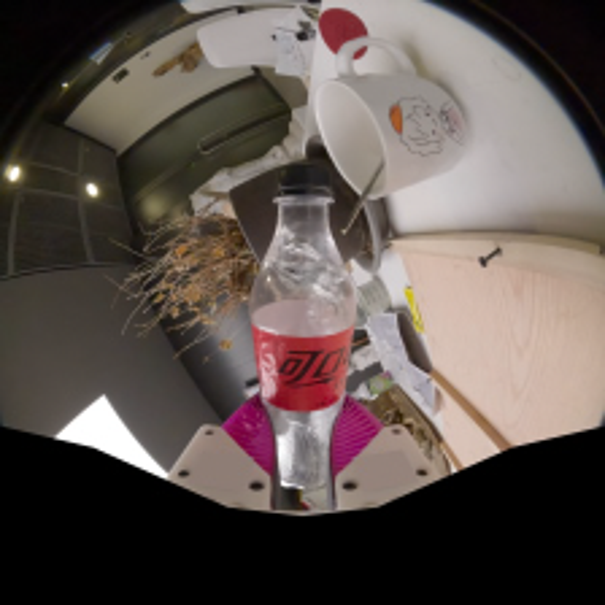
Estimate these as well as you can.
**In this picture, how far from the camera is pixel (171,214)? Tell me briefly.**
Somewhere near 255 cm.

**From this vantage point, how far off is the white pitcher? Tell me briefly. (Use NOT_FOUND if it's out of view.)**
Close to 8 cm.

**Which object has the greater depth, pixel (374,190) or pixel (503,336)? Tell me briefly.**
Pixel (503,336), I'd say.

